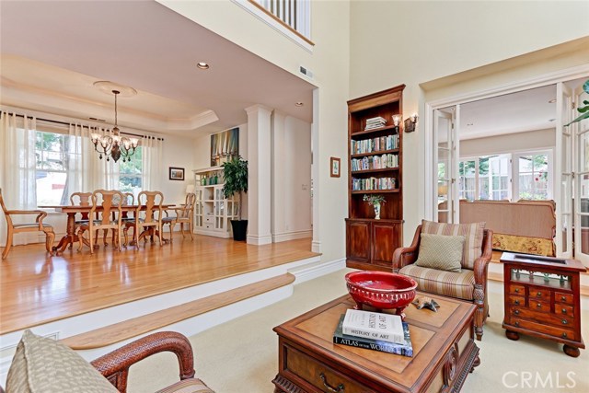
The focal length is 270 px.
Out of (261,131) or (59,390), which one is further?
(261,131)

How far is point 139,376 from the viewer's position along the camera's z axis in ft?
5.81

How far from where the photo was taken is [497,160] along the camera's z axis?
791 centimetres

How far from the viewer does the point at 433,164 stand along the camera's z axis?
400 cm

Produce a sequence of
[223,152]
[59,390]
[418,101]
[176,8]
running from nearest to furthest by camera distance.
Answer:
1. [59,390]
2. [176,8]
3. [418,101]
4. [223,152]

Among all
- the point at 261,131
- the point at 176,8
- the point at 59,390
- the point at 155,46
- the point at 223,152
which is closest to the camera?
the point at 59,390

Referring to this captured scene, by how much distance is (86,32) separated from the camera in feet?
9.11

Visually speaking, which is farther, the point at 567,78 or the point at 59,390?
the point at 567,78

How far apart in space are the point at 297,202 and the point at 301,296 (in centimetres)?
300

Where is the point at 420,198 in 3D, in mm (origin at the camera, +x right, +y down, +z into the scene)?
(1872, 27, 3955)

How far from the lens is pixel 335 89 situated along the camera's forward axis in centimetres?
454

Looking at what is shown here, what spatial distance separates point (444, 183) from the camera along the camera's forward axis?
13.1 ft

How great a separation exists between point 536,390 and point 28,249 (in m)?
6.84

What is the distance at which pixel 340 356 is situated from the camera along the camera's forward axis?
119cm

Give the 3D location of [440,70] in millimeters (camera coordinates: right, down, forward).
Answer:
(2064, -1784, 3756)

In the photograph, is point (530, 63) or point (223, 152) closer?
point (530, 63)

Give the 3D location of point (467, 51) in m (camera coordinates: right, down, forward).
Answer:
(2.31, -1.95, 3.55)

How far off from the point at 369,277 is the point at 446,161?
9.94ft

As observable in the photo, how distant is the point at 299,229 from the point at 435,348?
4.95 m

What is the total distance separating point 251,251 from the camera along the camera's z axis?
14.5ft

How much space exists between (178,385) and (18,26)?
3696mm

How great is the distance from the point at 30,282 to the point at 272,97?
157 inches

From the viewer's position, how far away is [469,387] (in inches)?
65.1
